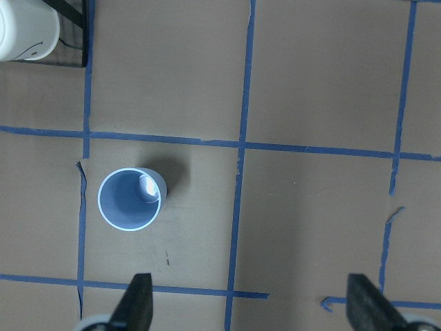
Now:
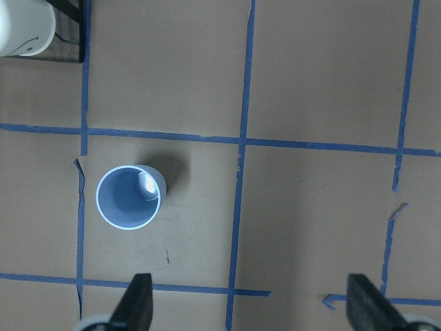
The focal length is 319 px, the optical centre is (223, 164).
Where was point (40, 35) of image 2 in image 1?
[44, 40]
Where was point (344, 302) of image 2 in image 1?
[342, 304]
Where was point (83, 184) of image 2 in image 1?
[85, 186]
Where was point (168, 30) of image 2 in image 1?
[169, 36]
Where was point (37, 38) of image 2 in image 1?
[42, 43]
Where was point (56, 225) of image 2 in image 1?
[58, 227]
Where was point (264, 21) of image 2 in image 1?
[263, 27]
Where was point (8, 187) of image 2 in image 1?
[11, 189]
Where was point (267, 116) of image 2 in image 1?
[266, 120]
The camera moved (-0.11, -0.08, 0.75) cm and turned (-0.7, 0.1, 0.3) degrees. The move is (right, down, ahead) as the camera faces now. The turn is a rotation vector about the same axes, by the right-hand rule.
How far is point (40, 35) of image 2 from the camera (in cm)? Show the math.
Same point in image 1: (44, 40)
Lens distortion: small
With the camera's turn undone = (44, 40) rotated by (0.7, -0.1, -0.3) degrees = (42, 36)
Parallax in x = 42 - 40 = 2 px, too small to triangulate
Estimated depth ~ 38.0 cm
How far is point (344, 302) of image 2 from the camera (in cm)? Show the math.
Same point in image 1: (342, 304)
Lens distortion: small
With the camera's turn undone = (342, 304) rotated by (0.7, -0.1, -0.3) degrees = (341, 299)
Parallax in x = 341 - 344 = -3 px, too small to triangulate
Estimated depth ~ 50.0 cm
